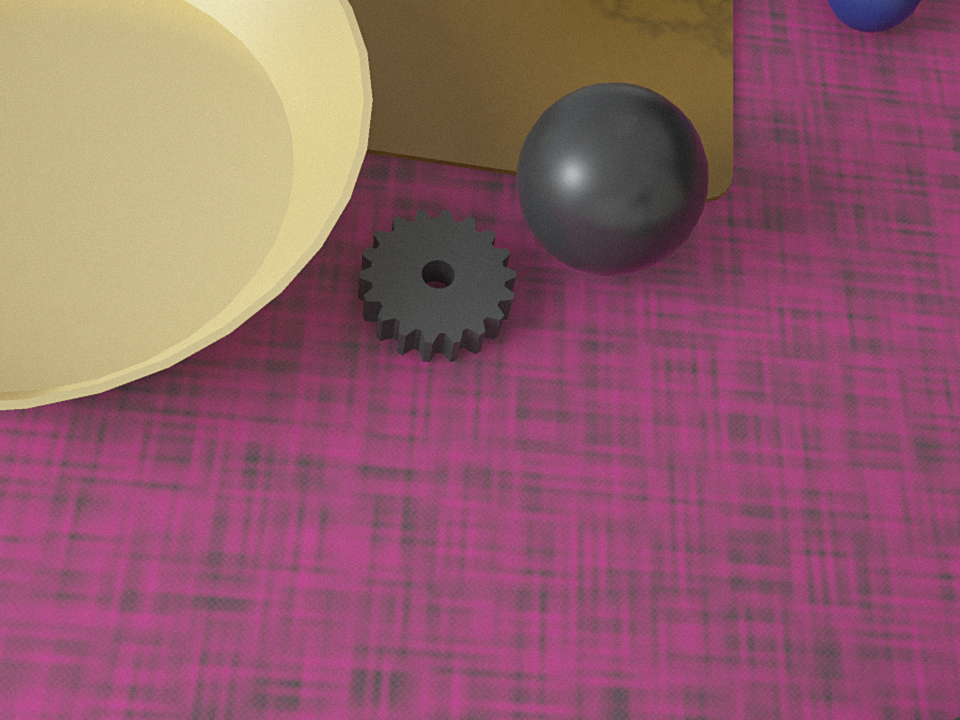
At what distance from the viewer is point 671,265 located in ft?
1.538

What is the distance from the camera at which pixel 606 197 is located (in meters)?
0.408

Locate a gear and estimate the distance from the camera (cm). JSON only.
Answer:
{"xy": [426, 306], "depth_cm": 43.2}

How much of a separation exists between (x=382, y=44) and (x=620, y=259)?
0.147 meters

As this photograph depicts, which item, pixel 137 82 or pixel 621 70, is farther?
pixel 621 70

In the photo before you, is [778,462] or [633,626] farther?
[778,462]

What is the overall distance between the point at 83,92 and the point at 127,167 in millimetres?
38

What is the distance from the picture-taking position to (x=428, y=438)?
1.392ft

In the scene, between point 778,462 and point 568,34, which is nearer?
point 778,462

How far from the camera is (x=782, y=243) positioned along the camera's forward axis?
47.9 cm

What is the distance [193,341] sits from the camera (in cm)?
38.7

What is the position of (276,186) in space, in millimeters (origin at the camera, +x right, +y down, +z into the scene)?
(-74, -63, 457)

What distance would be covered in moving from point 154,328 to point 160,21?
13.6 cm

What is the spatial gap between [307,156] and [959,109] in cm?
27.1

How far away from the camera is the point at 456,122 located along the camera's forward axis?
48.6 centimetres

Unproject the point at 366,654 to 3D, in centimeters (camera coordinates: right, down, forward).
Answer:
(-3.5, 9.1, 38.8)

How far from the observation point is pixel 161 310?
0.428m

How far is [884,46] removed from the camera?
1.753 ft
